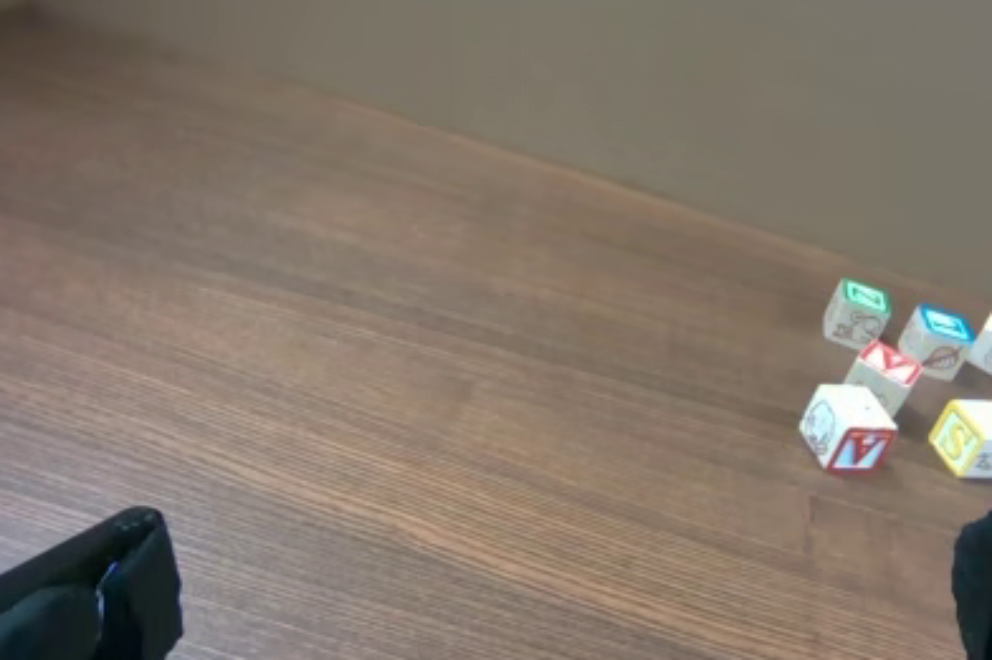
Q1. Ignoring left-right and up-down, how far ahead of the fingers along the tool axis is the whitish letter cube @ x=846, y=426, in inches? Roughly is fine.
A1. 9 inches

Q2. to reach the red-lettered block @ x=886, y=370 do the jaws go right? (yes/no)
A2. Yes

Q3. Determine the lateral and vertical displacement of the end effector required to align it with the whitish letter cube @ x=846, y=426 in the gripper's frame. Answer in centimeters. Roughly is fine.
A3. 12 centimeters right, then 17 centimeters down

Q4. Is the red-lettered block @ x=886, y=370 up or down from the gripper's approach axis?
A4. Down

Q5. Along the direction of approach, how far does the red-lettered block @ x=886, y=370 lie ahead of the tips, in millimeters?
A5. 294 millimeters

